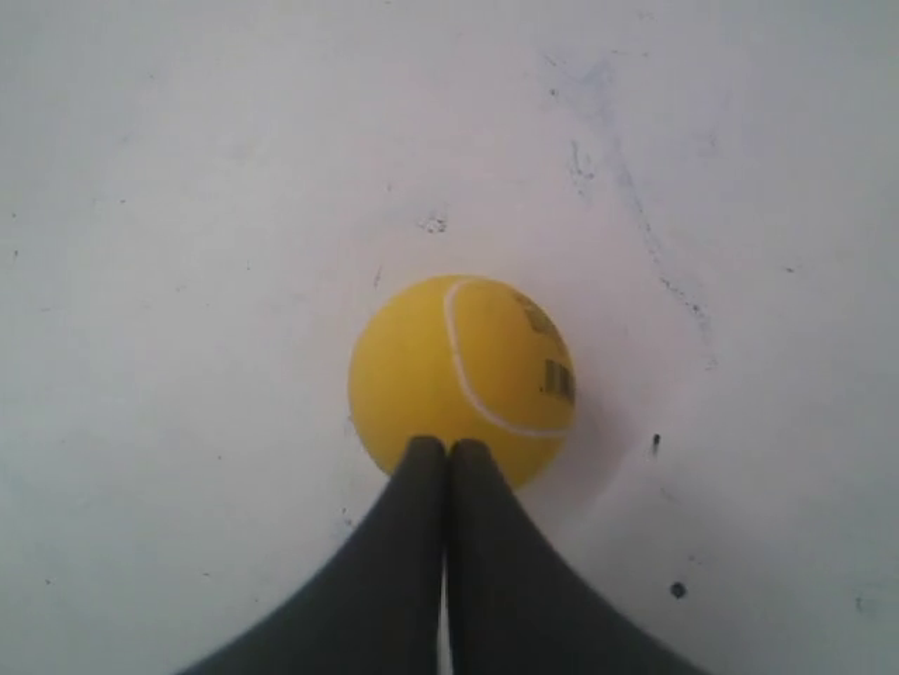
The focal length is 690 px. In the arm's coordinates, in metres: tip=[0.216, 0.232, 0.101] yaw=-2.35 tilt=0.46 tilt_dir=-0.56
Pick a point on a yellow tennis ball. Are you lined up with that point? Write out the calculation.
Yellow tennis ball: at (460, 359)
Where the gripper would land: (472, 440)
Gap right in the image ≈ 0.000 m
Gap up in the image ≈ 0.024 m
Image right, in the arm's axes = (cos(yaw), sin(yaw)) = (cos(-2.35), sin(-2.35)) = (-0.703, -0.711)
Image up, in the arm's axes = (-sin(yaw), cos(yaw)) = (0.711, -0.703)
Move = gap right × image right + gap up × image up = 0.000 × (-0.703, -0.711) + 0.024 × (0.711, -0.703) = (0.017, -0.017) m
Goal = tip + move = (0.216, 0.232) + (0.017, -0.017) = (0.233, 0.215) m
Distance to move = √(0.017² + (-0.017)²) = 0.024 m
Lined up (within 0.02 m)? 0.024 ≥ 0.02, so no
